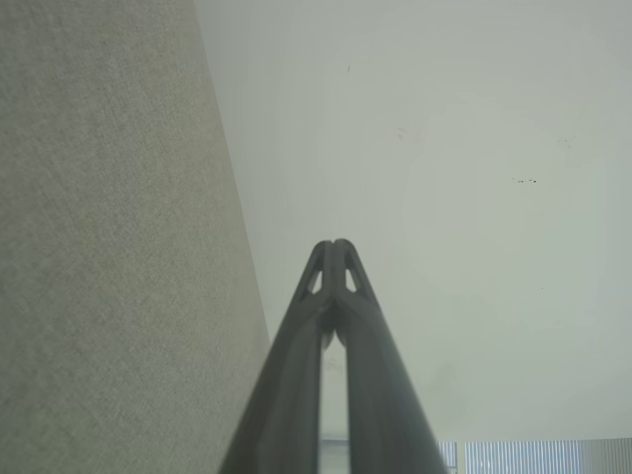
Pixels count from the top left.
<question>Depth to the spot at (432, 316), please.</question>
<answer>Approximately 808 millimetres.</answer>
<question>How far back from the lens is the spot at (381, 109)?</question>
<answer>531 millimetres, roughly.</answer>
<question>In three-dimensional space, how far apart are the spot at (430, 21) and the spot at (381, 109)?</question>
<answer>approx 146 millimetres</answer>
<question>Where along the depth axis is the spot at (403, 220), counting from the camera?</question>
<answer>Approximately 651 millimetres.</answer>
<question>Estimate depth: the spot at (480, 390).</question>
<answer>The depth is 888 millimetres.</answer>
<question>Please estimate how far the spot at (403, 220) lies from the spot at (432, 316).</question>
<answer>Approximately 309 millimetres.</answer>
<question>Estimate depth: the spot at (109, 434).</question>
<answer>Looks like 198 millimetres.</answer>
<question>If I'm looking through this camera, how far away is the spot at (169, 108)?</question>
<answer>The camera is 251 millimetres from the spot at (169, 108).</answer>
